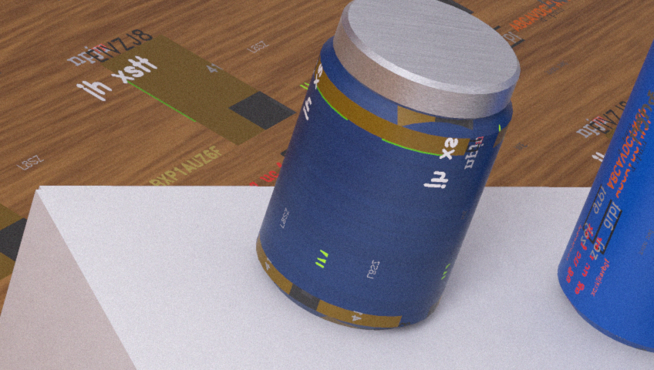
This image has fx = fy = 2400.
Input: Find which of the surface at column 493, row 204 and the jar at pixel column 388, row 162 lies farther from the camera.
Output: The surface at column 493, row 204
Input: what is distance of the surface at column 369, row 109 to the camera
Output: 35.7 inches
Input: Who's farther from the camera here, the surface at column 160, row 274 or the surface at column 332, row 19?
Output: The surface at column 332, row 19
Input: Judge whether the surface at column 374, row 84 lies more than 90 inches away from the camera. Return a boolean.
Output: False
